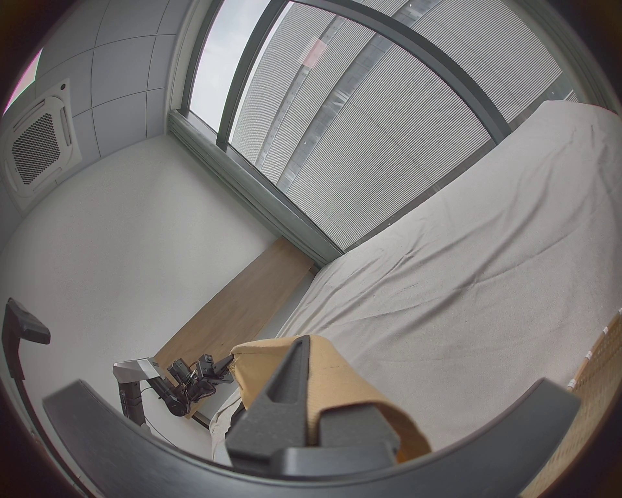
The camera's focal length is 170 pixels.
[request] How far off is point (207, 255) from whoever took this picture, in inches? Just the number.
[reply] 44.6
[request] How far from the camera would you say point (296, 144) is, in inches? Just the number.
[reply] 43.5
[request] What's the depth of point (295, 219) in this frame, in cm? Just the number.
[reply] 133.3
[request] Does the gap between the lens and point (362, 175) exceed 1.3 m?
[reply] no
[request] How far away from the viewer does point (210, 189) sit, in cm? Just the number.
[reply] 139.1
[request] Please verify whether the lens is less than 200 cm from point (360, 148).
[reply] yes
